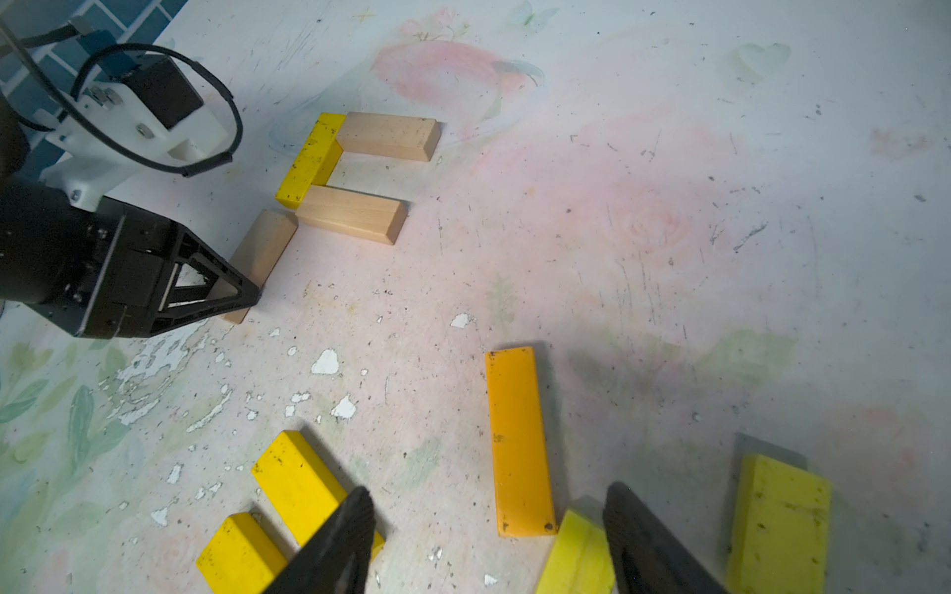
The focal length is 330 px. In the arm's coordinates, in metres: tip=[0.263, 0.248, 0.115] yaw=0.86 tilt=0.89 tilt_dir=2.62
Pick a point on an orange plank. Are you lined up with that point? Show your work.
Orange plank: pixel (519, 442)
Spot straight below the gripper: (518, 480)
Offset right in the image ≈ 0.001 m
Offset up in the image ≈ 0.018 m
Image right, in the arm's axes = (cos(yaw), sin(yaw)) = (cos(0.86), sin(0.86)) = (0.652, 0.758)
Image up, in the arm's axes = (-sin(yaw), cos(yaw)) = (-0.758, 0.652)
Move = offset right * image right + offset up * image up = 0.001 * (0.652, 0.758) + 0.018 * (-0.758, 0.652) = (-0.013, 0.012) m
Target = tip + move = (0.263, 0.248) + (-0.013, 0.012) = (0.250, 0.260) m
Distance to move = sqrt((-0.013)^2 + 0.012^2) = 0.018 m
Lined up (within 0.02 m)? 0.018 < 0.02, so yes
